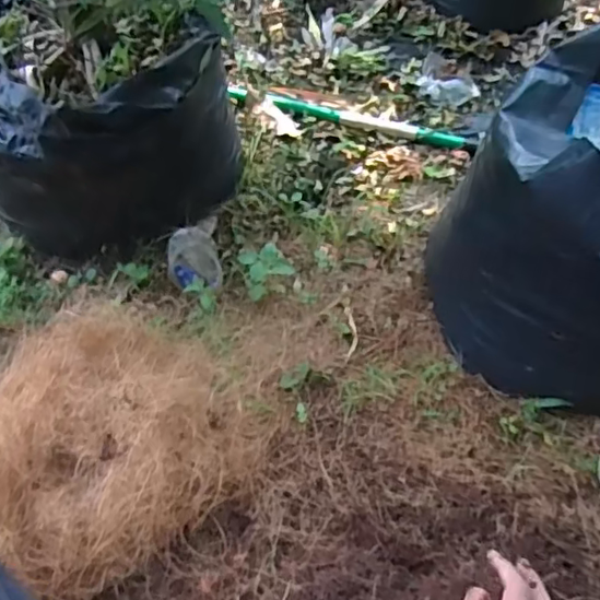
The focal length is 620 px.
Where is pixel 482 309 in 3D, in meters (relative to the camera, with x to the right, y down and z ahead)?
(0.202, 0.011, 0.730)

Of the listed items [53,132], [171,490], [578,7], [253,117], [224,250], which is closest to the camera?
[171,490]

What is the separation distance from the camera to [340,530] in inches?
24.94

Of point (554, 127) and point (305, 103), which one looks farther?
point (305, 103)

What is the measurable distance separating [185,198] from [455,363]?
1.361 feet

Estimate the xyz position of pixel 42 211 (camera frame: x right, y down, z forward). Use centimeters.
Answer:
(-34.3, -11.8, 79.6)

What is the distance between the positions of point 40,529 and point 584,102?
0.708 meters

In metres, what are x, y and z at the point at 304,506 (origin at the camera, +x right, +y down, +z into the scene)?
(0.003, 0.217, 0.665)

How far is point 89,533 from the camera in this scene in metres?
0.561

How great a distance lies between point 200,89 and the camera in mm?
795

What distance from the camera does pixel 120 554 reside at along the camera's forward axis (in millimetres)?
577

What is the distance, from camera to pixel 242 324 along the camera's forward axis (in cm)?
78.6

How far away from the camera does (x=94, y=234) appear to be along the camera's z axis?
82.2cm

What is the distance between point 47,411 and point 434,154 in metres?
0.712

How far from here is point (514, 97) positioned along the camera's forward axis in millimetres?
690

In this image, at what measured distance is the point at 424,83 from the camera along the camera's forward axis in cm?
113.8

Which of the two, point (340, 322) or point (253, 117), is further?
point (253, 117)

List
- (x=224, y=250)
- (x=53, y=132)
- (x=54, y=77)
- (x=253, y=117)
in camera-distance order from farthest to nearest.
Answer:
(x=253, y=117) > (x=224, y=250) > (x=54, y=77) > (x=53, y=132)

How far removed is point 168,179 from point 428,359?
0.406m

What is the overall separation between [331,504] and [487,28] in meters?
0.975

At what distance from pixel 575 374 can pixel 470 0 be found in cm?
82.1

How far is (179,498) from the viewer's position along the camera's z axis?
0.599 meters

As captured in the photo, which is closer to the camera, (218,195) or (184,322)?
(184,322)
